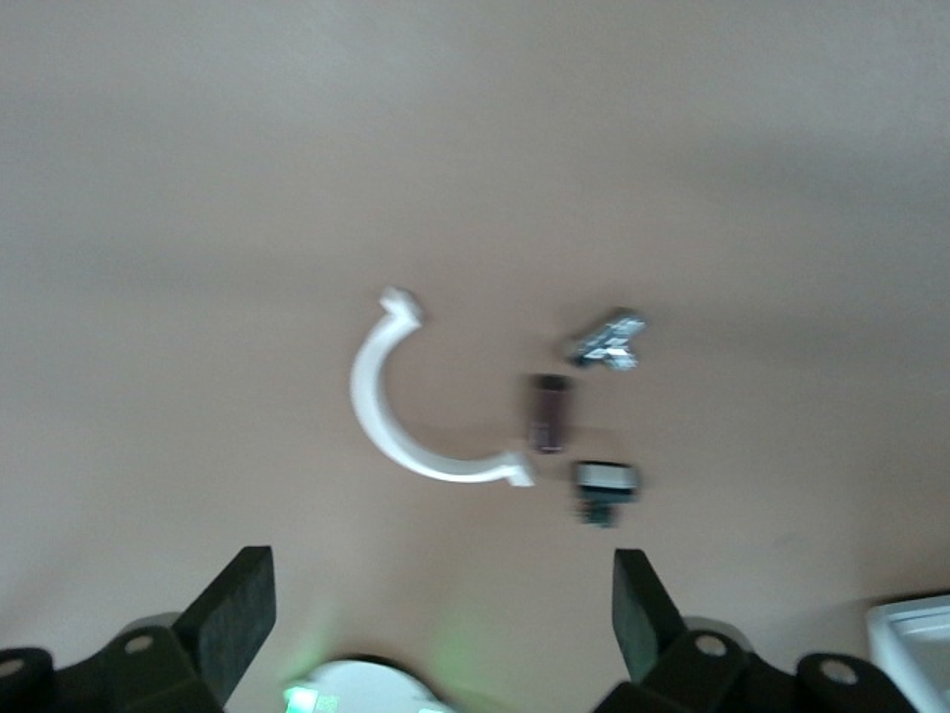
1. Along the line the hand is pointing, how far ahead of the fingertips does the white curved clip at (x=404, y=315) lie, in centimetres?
29.0
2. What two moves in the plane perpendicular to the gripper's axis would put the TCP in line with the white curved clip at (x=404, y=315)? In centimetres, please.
4.9 to the left and 7.4 up
